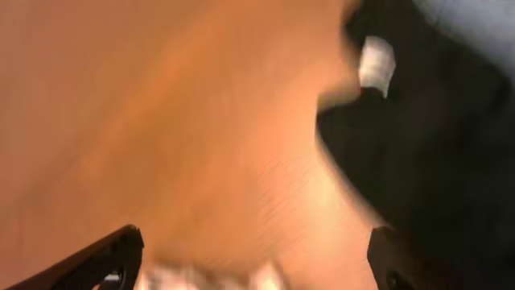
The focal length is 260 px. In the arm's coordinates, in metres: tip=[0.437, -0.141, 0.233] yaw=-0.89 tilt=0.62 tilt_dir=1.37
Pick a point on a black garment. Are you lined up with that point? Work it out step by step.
Black garment: pixel (435, 138)
Going straight down, the gripper lands at: (338, 180)
Error right in the picture ≈ 0.097 m
Error up in the picture ≈ 0.049 m
Picture right, in the arm's axes = (cos(yaw), sin(yaw)) = (cos(-0.89), sin(-0.89)) = (0.629, -0.777)
Picture up, in the arm's axes = (-sin(yaw), cos(yaw)) = (0.777, 0.629)
Move = error right · picture right + error up · picture up = 0.097 · (0.629, -0.777) + 0.049 · (0.777, 0.629) = (0.099, -0.045) m
New position = tip + move = (0.437, -0.141) + (0.099, -0.045) = (0.536, -0.186) m
Distance to move = √(0.099² + (-0.045)²) = 0.109 m
Lined up (within 0.02 m)? 0.109 ≥ 0.02, so no
